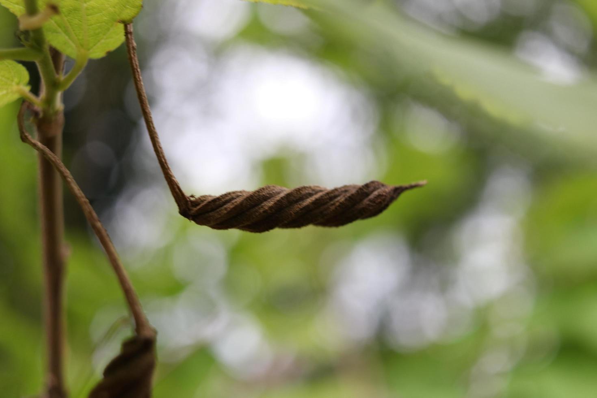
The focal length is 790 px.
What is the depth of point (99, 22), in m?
0.152
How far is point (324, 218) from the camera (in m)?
0.145
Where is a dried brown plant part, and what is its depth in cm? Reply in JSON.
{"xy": [265, 197], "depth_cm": 14.0}
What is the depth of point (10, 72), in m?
0.155
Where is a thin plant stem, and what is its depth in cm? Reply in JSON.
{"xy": [95, 226], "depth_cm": 14.9}
